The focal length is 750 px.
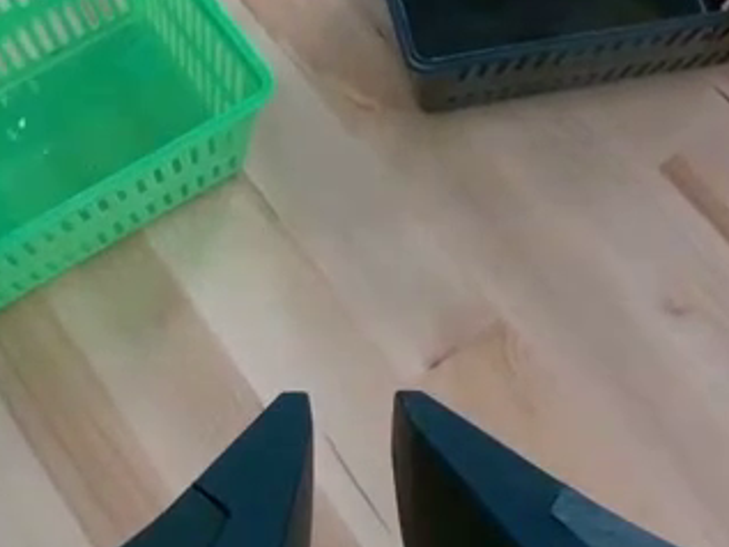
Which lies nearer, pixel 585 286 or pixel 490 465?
pixel 490 465

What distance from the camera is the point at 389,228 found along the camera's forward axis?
0.293 metres

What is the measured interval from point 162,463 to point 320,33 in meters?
0.189

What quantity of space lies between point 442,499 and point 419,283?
203 millimetres

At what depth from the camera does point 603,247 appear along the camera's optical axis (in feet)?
0.964

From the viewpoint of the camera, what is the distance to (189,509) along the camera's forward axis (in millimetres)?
69

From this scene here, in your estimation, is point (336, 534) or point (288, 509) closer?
point (288, 509)

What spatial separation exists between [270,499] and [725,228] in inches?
10.71

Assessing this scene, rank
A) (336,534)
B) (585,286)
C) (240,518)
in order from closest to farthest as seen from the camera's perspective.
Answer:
(240,518) → (336,534) → (585,286)

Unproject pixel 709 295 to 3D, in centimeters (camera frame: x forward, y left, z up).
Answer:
(28.8, -12.6, -0.8)

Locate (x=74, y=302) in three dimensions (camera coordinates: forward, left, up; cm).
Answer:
(27.9, 11.1, -1.1)

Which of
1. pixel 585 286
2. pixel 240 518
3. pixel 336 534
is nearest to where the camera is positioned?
pixel 240 518

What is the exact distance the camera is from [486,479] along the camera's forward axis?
0.079m

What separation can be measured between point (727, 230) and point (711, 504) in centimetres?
10.3

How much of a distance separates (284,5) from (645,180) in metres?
0.166

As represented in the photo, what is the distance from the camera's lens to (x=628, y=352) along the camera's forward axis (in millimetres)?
279

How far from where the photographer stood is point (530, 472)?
8.1 centimetres

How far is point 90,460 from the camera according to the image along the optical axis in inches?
10.16

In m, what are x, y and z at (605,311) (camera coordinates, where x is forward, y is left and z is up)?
(0.284, -0.088, -0.014)

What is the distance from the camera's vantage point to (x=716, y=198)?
11.91 inches

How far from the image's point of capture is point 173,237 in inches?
11.39

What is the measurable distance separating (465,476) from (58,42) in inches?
11.49
